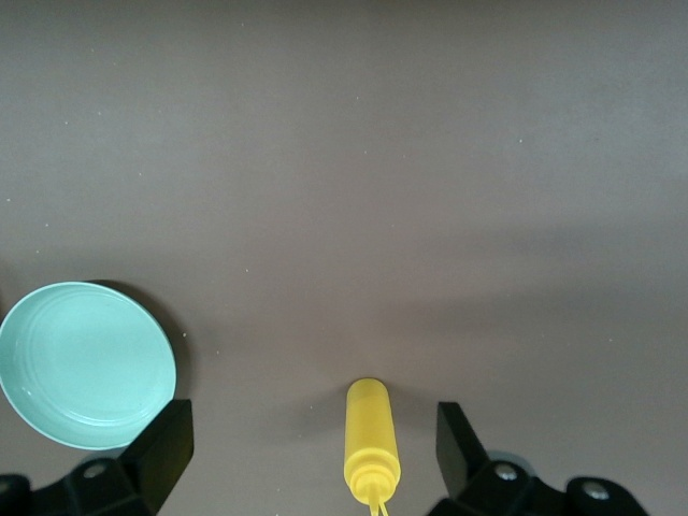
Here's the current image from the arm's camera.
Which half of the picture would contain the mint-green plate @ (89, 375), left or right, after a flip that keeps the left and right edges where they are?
left
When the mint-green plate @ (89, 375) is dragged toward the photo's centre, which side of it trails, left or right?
left
